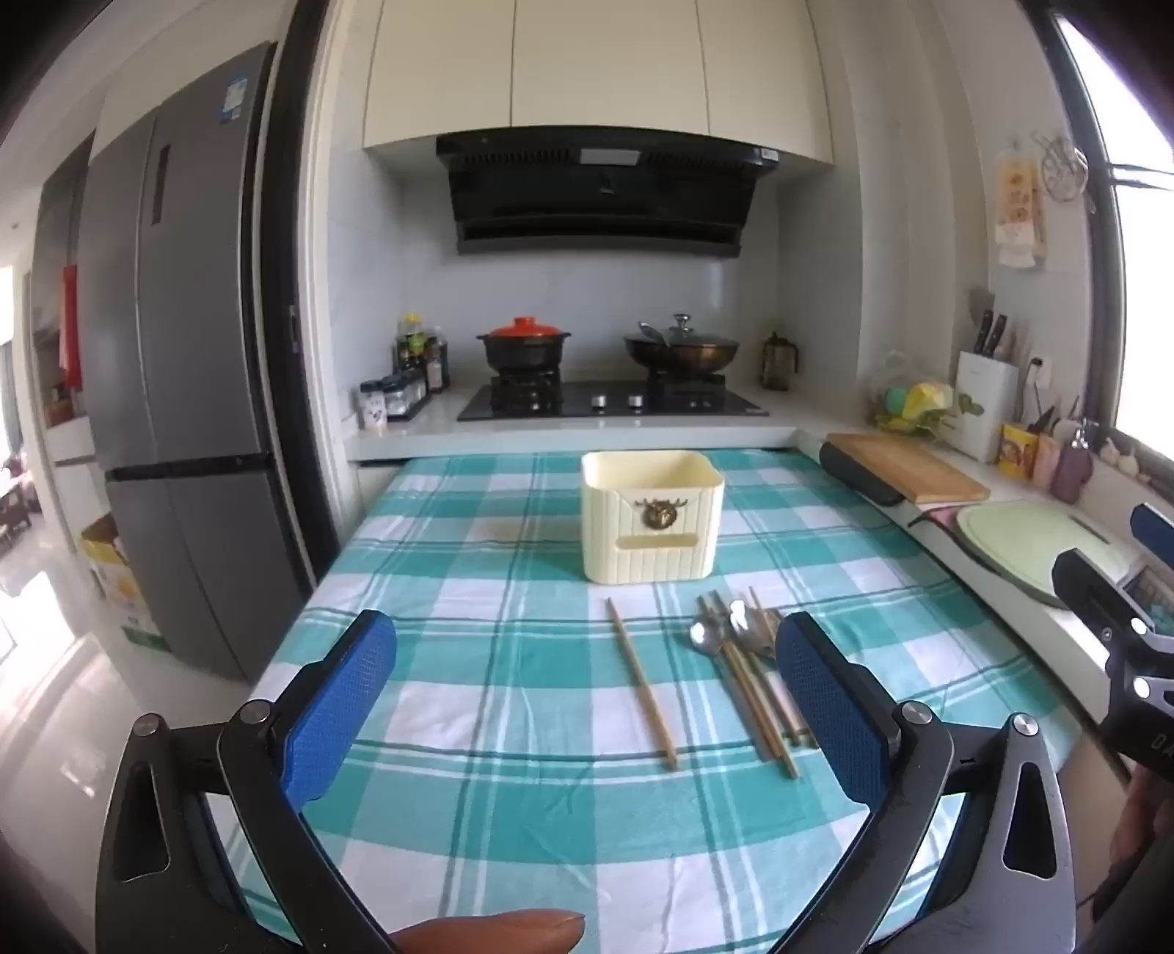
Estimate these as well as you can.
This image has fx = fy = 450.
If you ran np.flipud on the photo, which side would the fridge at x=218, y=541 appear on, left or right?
Left.

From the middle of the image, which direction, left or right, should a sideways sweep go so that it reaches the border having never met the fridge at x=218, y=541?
Right.

